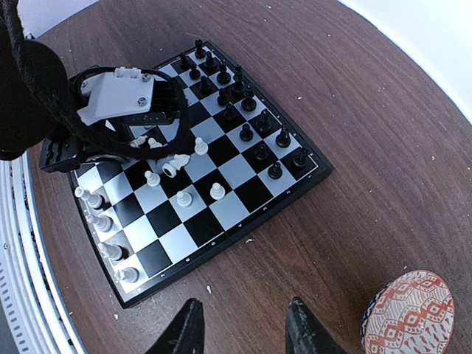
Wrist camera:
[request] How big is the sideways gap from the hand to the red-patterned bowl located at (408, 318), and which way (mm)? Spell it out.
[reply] right by one hundred ninety-three millimetres
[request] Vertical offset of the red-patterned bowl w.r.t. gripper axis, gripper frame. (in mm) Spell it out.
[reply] down by one hundred forty-nine millimetres
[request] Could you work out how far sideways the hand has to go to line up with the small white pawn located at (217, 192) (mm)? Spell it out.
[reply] left by twenty-six millimetres
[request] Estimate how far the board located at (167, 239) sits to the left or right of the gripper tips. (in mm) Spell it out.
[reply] left by seventy-eight millimetres
